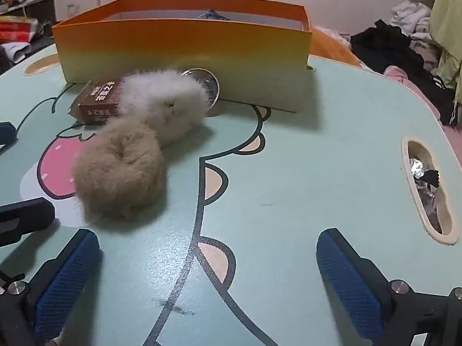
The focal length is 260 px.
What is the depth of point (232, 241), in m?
0.116
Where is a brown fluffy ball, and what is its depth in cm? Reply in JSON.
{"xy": [120, 166], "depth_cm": 11.5}
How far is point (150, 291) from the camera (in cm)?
9.7
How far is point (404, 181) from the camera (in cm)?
14.0
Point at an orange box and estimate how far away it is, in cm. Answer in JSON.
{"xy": [255, 53], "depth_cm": 17.0}
